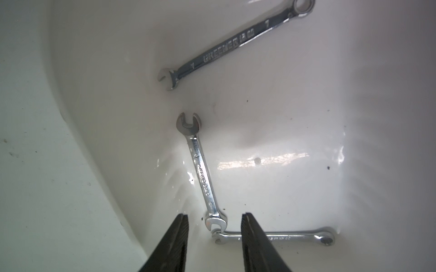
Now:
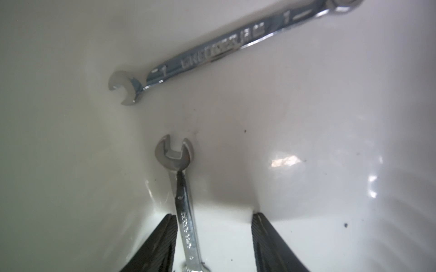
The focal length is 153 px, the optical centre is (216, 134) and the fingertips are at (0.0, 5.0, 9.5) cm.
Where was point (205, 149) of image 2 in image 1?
[220, 116]
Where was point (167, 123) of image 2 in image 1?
[194, 101]
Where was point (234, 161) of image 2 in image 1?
[239, 124]
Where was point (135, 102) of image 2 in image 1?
[174, 88]
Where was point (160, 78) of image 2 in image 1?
[190, 71]
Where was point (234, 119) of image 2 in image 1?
[239, 94]
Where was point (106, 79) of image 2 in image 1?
[156, 73]
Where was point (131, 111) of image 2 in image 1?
[172, 94]
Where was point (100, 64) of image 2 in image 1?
[153, 64]
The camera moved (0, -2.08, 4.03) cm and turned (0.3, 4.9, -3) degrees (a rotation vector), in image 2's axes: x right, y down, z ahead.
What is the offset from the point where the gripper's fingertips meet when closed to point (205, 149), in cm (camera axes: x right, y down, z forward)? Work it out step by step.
Match in image 1: (220, 116)
Lens distortion: small
Without the rotation = (220, 116) rotated by (-0.3, -4.9, 3) degrees = (208, 117)
Shift in y = 117 - 149 = -32 px
Pixels from centre = 117 - 134 = -17 px
Depth = (focal length * move down - pixels from centre * move ahead) / shift = (153 * (-2.08) - (-17) * 4.03) / (-32) = (-318.24 - (-68.51)) / (-32) = -249.73 / (-32) = 7.8 cm
Right of the camera = (x - centre x) * depth / focal length = (205 - 216) * 7.8 / 153 = -0.6 cm
Down from the camera = (y - centre y) * depth / focal length = (149 - 134) * 7.8 / 153 = 0.8 cm
Offset = (right, down, depth) - fingertips = (-0.6, 0.8, 7.8) - (0.0, 5.0, 9.5) = (-0.6, -4.2, -1.7) cm
Between the fingers? no
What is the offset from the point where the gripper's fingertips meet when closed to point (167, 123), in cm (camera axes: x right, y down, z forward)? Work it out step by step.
Match in image 1: (194, 101)
Lens distortion: small
Without the rotation = (194, 101) rotated by (-0.3, -4.9, 3) degrees = (182, 100)
Shift in y = 100 - 123 = -23 px
Pixels from centre = 100 - 134 = -34 px
Depth = (focal length * move down - pixels from centre * move ahead) / shift = (153 * (-2.08) - (-34) * 4.03) / (-23) = (-318.24 - (-137.02)) / (-23) = -181.22 / (-23) = 7.9 cm
Right of the camera = (x - centre x) * depth / focal length = (167 - 216) * 7.9 / 153 = -2.5 cm
Down from the camera = (y - centre y) * depth / focal length = (123 - 134) * 7.9 / 153 = -0.6 cm
Offset = (right, down, depth) - fingertips = (-2.5, -0.6, 7.9) - (0.0, 5.0, 9.5) = (-2.5, -5.6, -1.6) cm
Between the fingers? no
